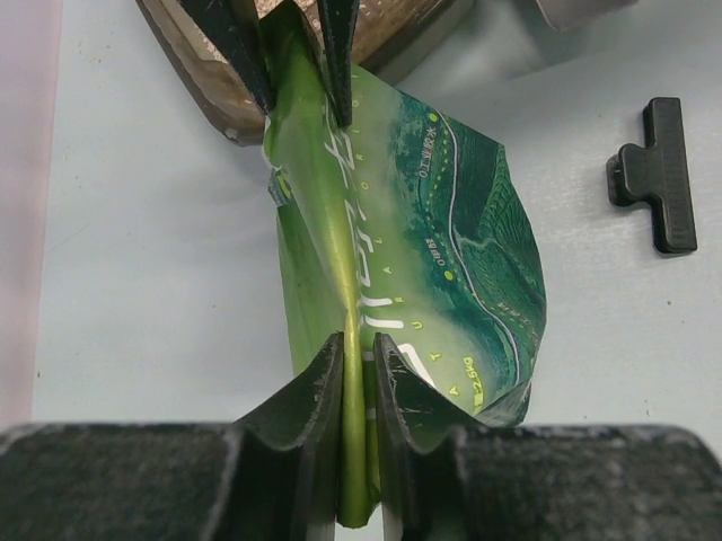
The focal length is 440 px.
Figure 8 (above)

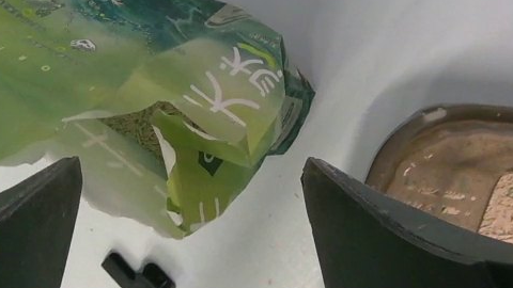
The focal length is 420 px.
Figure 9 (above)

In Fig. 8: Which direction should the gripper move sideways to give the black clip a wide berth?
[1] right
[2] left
[2] left
